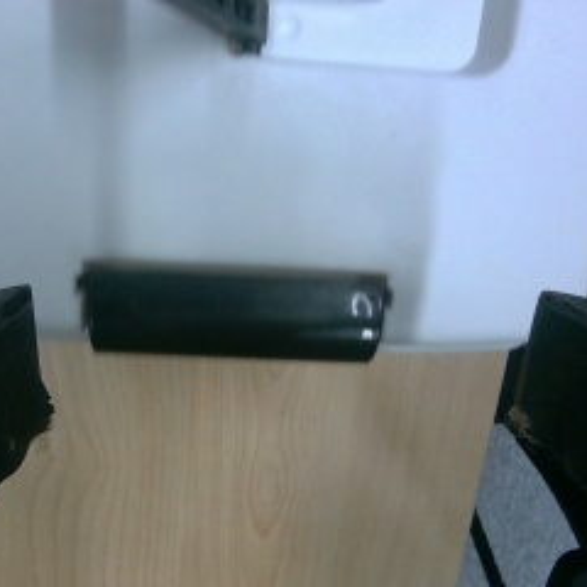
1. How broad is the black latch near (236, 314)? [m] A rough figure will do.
0.02 m.
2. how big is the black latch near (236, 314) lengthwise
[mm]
69 mm.
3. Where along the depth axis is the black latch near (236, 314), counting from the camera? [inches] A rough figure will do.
5 in.
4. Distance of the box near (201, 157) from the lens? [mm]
115 mm.
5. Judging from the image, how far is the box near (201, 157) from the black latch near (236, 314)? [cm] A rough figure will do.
4 cm.
